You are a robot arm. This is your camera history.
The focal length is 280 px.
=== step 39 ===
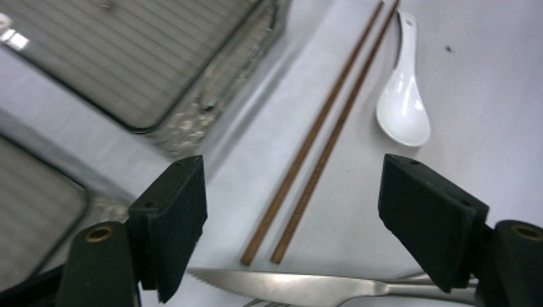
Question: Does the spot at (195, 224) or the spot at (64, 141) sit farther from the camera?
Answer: the spot at (64, 141)

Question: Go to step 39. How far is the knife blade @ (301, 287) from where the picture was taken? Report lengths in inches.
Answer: about 6.8in

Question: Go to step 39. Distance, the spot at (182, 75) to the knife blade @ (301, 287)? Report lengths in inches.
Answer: about 6.9in

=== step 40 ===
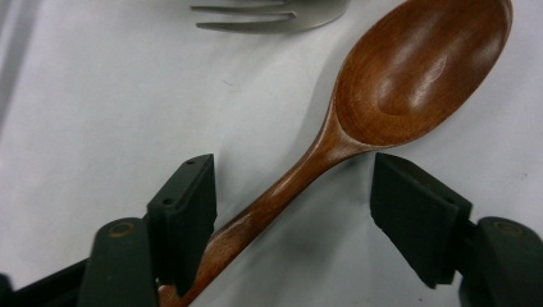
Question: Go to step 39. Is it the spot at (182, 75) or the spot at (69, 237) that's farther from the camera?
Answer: the spot at (182, 75)

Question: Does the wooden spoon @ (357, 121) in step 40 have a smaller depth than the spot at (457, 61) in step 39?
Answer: yes

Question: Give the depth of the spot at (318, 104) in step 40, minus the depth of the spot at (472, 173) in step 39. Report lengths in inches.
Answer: -4.4in

